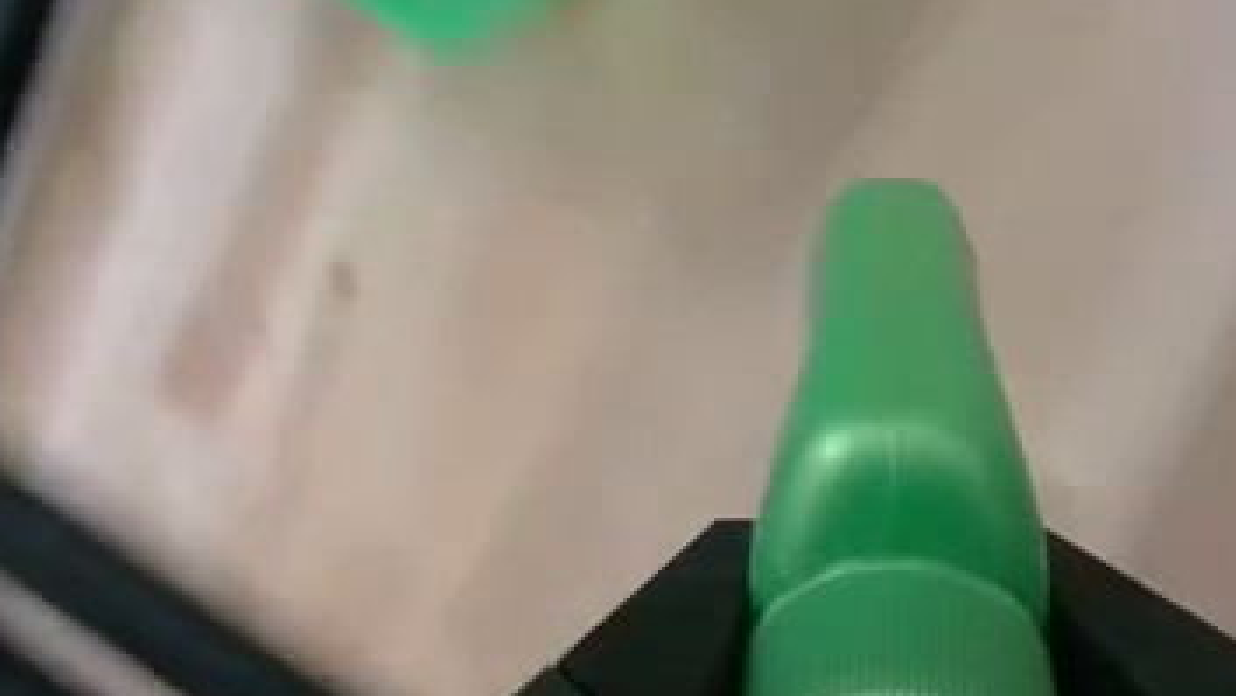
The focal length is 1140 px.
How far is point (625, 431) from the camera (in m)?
0.32
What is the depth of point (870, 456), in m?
0.09
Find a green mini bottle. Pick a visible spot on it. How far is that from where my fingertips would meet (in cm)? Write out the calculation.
Where the fingertips would meet: pixel (883, 597), depth ~ 11.0 cm
Green mini bottle: pixel (898, 515), depth ~ 8.5 cm
Ahead = object depth - fingertip depth = 8.5 - 11.0 = -2.5 cm
Right of the fingertips ~ -0.1 cm
Down from the fingertips ~ -1.0 cm
Total distance = sqrt(ahead**2 + right**2 + down**2) = sqrt((-2.5)**2 + (-0.1)**2 + (-1.0)**2) = 2.7 cm
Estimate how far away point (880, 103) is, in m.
0.29
